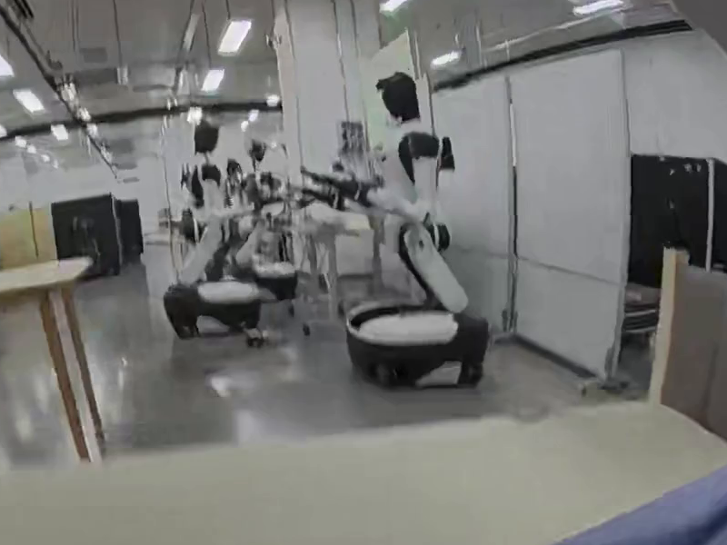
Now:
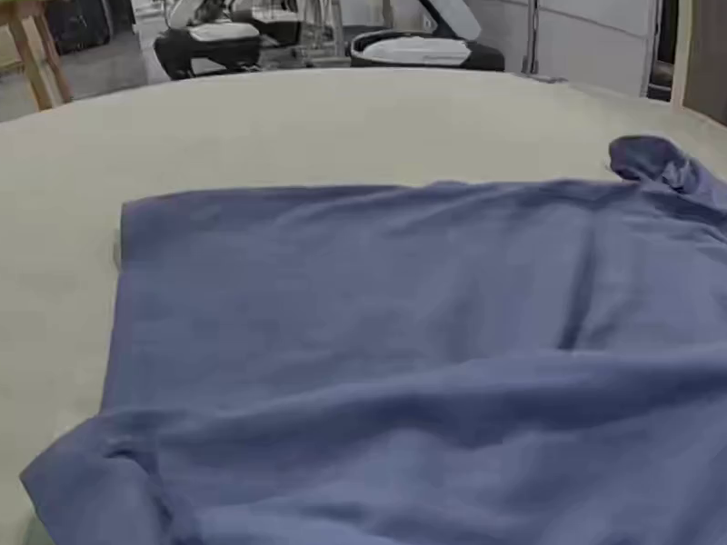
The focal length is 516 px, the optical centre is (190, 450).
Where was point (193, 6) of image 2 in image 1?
[202, 261]
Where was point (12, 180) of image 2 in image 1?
out of view
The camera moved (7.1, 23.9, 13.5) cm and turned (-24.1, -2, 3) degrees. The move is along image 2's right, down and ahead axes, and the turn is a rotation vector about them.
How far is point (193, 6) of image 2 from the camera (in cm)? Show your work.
In image 1: (202, 261)
Lens distortion: too large to triangulate
Depth by eye ≈ 263.1 cm
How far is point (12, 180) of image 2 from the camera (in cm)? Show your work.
In image 1: out of view, so can't triangulate
Depth by eye ≈ 48.9 cm
